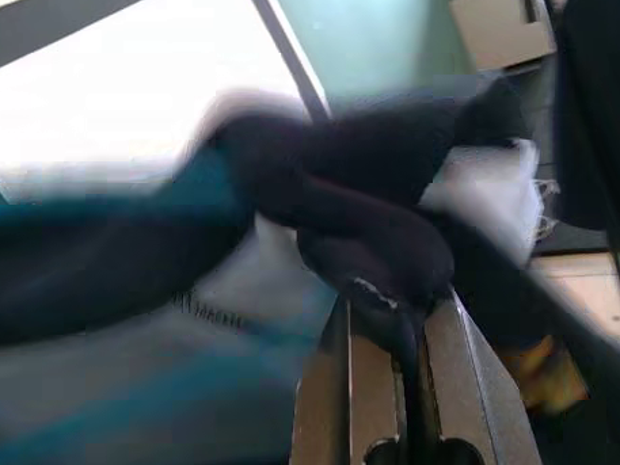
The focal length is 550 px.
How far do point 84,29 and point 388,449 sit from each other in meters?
1.167

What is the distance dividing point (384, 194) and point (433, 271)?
0.021 meters

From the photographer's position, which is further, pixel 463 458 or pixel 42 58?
pixel 42 58

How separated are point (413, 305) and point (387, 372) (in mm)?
12

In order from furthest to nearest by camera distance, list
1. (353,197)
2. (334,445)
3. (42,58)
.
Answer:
(42,58) > (353,197) > (334,445)

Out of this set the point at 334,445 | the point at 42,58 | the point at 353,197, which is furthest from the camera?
the point at 42,58

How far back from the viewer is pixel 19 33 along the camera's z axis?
3.186 ft

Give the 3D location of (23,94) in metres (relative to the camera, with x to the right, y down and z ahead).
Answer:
(-0.487, -0.237, 0.955)

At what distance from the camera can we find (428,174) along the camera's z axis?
101 millimetres

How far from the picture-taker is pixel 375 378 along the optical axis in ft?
0.240

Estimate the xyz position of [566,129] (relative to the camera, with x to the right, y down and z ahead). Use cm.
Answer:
(35.1, -14.1, 72.6)

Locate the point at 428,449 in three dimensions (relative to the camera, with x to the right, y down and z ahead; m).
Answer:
(0.015, 0.027, 0.069)

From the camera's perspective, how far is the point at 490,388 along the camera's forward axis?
7.2 centimetres

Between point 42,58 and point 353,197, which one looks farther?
point 42,58

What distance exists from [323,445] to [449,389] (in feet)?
0.059

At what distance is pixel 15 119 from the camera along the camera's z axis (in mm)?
940

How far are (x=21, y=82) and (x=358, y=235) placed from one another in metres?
1.033

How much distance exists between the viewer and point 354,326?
80 mm

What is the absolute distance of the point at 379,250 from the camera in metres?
0.088

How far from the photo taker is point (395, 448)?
0.221 ft

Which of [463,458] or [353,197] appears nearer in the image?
[463,458]

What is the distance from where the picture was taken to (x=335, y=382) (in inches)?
2.87
